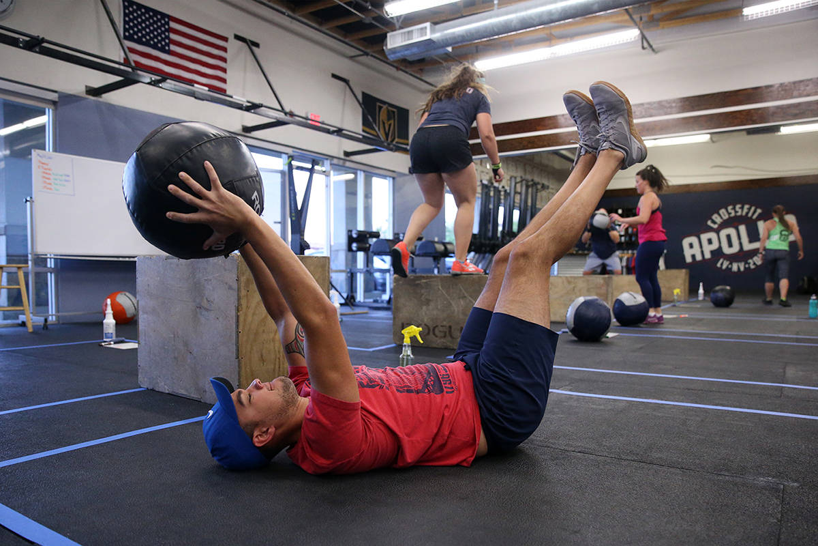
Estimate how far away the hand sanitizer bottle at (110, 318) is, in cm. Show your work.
Endpoints: (109, 298), (109, 343)
Actual span ≈ 35.4 cm
Span in the image = 343 - 298 = 45 px
Focal length ≈ 550 px
Distance = focal length · actual span / span in the image = 550 · 35.4 / 45 = 432.7 cm
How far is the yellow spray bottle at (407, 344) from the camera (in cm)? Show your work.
Endpoints: (413, 324), (410, 365)
Actual span ≈ 20.9 cm
Span in the image = √((413 - 410)² + (365 - 324)²) = 41 px
Distance = focal length · actual span / span in the image = 550 · 20.9 / 41 = 280.4 cm
